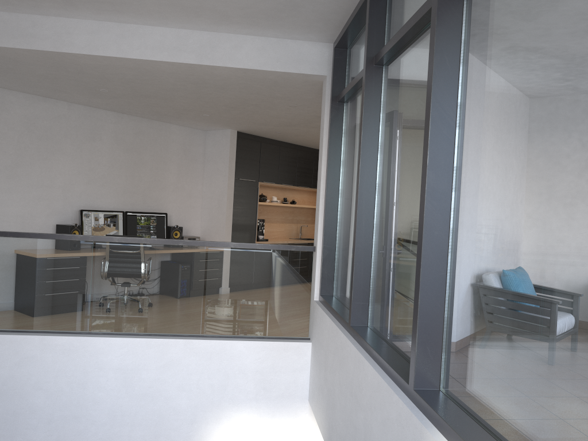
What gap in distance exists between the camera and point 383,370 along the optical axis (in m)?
2.71

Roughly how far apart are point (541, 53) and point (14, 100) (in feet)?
20.7

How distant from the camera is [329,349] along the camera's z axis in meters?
3.93

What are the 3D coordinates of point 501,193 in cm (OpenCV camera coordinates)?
(76, -10, 186)

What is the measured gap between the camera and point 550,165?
1.58m

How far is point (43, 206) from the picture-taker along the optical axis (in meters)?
6.58

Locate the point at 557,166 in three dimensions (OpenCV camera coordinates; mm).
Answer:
(798, -163, 1544)

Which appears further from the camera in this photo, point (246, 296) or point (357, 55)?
point (246, 296)

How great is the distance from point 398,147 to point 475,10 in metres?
1.03

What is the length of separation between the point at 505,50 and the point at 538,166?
1.69 ft

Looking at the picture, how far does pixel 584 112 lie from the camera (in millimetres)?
1434

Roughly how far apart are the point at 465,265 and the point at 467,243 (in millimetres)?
88

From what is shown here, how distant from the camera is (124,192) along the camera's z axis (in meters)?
7.50

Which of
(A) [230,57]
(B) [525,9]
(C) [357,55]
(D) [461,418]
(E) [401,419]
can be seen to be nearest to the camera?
(B) [525,9]

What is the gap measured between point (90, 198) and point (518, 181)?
644cm

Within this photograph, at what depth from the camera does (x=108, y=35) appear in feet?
14.8

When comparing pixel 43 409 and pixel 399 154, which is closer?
pixel 399 154

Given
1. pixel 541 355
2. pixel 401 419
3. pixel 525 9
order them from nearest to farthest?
pixel 541 355 → pixel 525 9 → pixel 401 419

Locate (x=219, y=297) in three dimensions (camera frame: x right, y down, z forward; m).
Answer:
(-0.70, 0.72, 4.78)

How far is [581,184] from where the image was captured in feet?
4.70

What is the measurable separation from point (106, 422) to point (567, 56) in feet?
15.0

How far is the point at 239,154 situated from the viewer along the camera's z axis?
8.48 metres

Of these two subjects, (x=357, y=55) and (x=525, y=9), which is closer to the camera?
(x=525, y=9)
